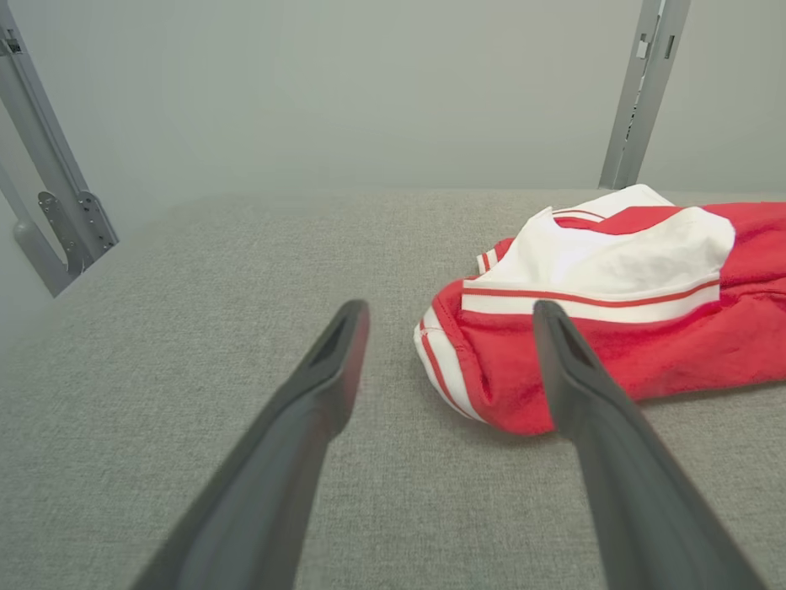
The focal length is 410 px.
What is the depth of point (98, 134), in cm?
68.8
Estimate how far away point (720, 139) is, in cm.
74.4
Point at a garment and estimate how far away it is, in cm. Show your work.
Pixel: (740, 286)
Opposite edges: (679, 206), (715, 389)
Size in the image = √((715 − 679)² + (389 − 206)²) = 187 px
Physical size ≈ 11.1 cm
Depth = focal length × physical size ÷ size in the image = 410 × 11.1 ÷ 187 = 24.3 cm
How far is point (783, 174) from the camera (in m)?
0.786
